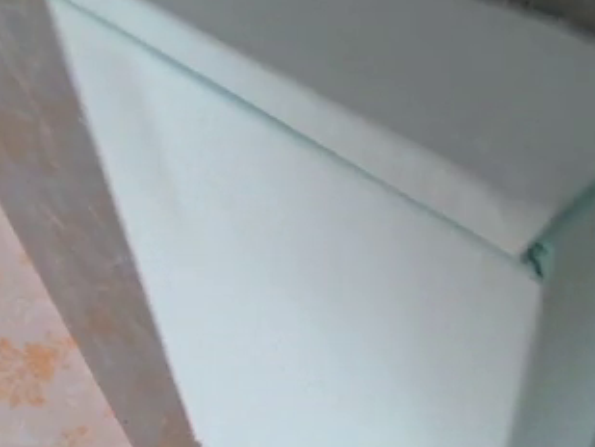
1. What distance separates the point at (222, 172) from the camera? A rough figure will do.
Approx. 123 mm
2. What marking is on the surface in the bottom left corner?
It has blotchy orange patches on a pale pinkish background.
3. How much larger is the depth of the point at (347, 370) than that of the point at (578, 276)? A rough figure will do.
Approx. 38 mm
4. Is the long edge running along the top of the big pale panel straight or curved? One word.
Straight
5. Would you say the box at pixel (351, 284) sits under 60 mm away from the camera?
No
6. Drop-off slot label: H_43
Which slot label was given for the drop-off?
H_43
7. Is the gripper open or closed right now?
Can't tell, no gripper in view
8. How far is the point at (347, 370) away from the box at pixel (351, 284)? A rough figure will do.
Approx. 22 mm
